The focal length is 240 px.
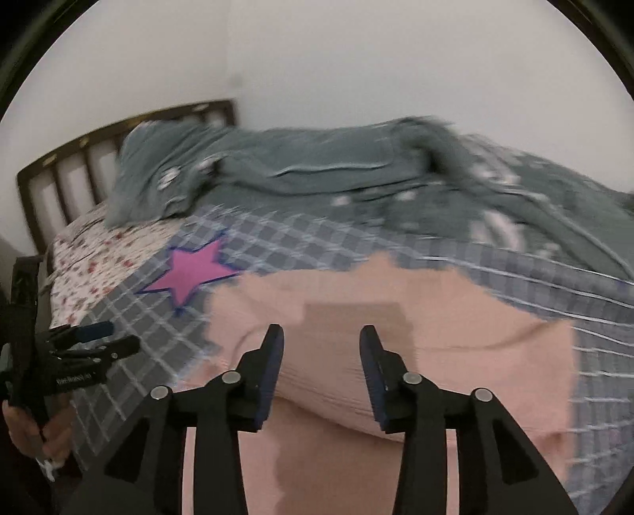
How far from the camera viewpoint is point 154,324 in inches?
9.68

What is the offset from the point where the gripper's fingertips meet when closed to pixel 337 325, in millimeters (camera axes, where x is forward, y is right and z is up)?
(113, 15, -19)

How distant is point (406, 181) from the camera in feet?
1.202

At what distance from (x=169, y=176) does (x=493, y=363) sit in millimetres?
748

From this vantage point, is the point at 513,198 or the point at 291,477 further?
the point at 513,198

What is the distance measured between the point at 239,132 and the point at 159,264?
1.516 ft

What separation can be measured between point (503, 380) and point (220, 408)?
9.39 inches

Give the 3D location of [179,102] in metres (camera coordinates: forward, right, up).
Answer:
(0.668, -0.558, 0.662)

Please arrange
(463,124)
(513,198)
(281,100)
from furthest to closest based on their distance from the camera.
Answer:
1. (281,100)
2. (463,124)
3. (513,198)

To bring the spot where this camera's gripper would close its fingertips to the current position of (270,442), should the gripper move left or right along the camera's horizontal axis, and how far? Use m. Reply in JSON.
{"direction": "left", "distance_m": 0.039}

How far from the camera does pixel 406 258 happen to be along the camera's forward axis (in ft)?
1.105

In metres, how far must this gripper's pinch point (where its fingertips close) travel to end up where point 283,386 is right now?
0.085

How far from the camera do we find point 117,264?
14.57 inches

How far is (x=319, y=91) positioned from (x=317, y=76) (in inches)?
2.39

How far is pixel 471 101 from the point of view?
0.474 m

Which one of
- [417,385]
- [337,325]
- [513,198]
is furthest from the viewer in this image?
[513,198]

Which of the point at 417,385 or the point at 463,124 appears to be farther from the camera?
the point at 463,124

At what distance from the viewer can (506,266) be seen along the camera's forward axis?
11.13 inches

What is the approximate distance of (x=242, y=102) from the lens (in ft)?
2.828

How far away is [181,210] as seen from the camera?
1.688 ft

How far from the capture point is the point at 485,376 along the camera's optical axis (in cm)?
17.6

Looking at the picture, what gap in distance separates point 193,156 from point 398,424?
0.733 meters

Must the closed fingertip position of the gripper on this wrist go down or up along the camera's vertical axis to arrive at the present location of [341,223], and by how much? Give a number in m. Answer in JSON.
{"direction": "up", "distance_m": 0.111}

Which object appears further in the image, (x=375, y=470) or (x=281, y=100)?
(x=281, y=100)

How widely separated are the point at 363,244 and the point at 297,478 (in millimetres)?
308

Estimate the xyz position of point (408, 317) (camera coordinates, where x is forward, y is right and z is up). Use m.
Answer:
(0.248, 0.093, -0.050)

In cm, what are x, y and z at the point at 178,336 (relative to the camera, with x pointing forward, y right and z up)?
(23.4, -16.0, -7.5)
